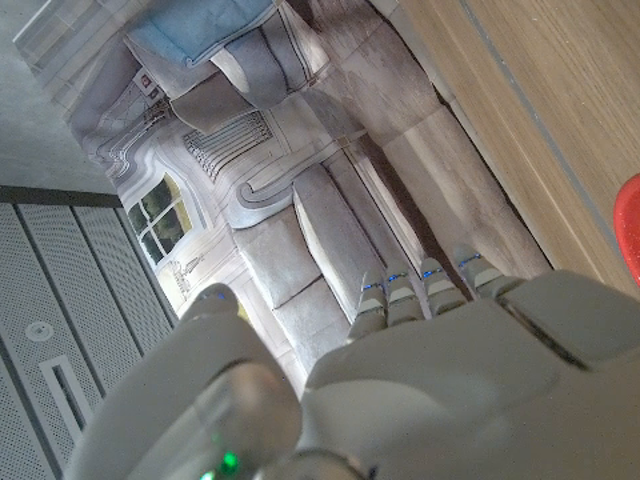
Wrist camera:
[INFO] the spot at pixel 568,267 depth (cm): 48.7
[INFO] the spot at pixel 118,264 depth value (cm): 159.2
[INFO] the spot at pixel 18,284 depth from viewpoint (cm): 121.6
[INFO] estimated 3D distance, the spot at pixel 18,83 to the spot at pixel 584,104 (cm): 147.1
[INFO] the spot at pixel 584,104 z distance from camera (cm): 25.1
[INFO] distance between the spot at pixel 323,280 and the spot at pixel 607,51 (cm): 52.1
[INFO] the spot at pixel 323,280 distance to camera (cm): 63.7
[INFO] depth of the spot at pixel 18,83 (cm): 104.5
